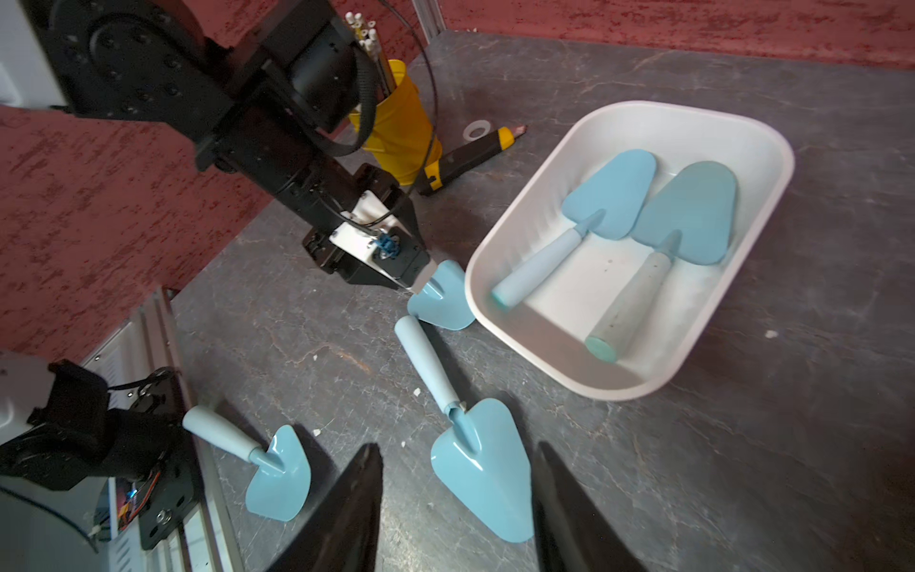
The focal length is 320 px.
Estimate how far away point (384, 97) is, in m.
0.36
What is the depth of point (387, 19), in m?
0.64
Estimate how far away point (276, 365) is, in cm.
39.4
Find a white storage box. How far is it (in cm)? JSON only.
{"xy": [544, 328], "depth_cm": 29.4}
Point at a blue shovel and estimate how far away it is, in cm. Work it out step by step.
Position in the image: (481, 463)
Endpoints: (436, 439), (509, 412)
Apparent size = √((509 - 436)² + (439 - 412)²) = 78 px
Physical size ≈ 6.2 cm
Depth = focal length × physical size / apparent size = 320 × 6.2 / 78 = 25.4 cm
